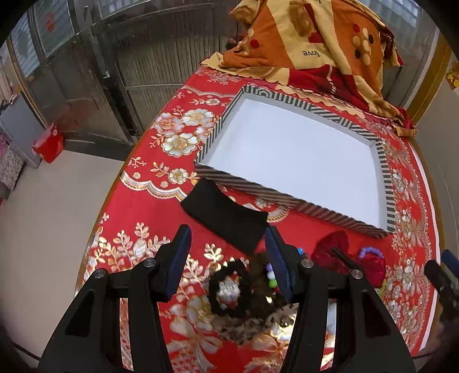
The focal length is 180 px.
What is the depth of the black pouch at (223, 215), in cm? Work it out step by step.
Physical span: about 4.6 cm
Edges: (214, 233), (233, 200)
Span in the image = sqrt((233 - 214)^2 + (233 - 200)^2) = 38 px
Depth = focal length * physical span / span in the image = 180 * 4.6 / 38 = 21.8 cm
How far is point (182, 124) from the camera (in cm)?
31.8
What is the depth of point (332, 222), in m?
0.223
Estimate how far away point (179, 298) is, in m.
0.180
